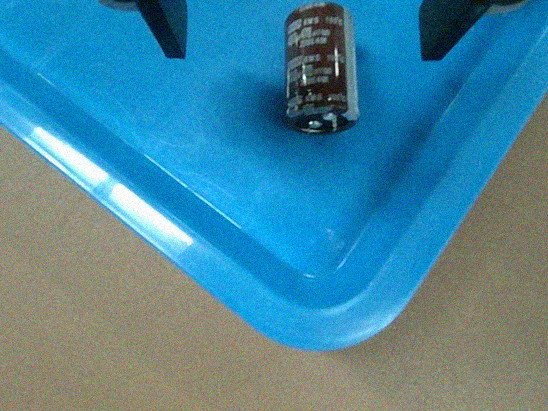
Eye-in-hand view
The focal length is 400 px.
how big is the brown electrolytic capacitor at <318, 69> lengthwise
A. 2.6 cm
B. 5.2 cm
B.
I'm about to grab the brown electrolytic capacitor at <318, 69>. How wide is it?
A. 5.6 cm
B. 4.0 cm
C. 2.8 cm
C.
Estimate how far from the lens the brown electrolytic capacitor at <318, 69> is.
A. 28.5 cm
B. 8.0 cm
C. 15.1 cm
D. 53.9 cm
C.
